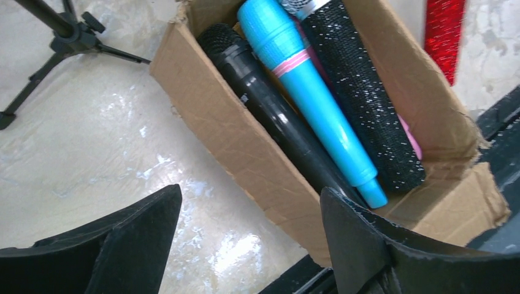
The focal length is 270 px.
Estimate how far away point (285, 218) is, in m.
0.231
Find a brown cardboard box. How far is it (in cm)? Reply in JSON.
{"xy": [455, 206], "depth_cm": 22.2}
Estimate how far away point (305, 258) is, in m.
0.336
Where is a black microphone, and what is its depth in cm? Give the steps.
Position in the image: (365, 104)
Endpoints: (337, 99), (378, 76)
Apparent size = √((378 − 337)² + (99 − 76)²) = 47 px
Actual size ≈ 4.0 cm
Distance from the camera = focal length × actual size ÷ apparent size = 270 × 4.0 ÷ 47 = 23.0 cm
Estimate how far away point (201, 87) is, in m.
0.199
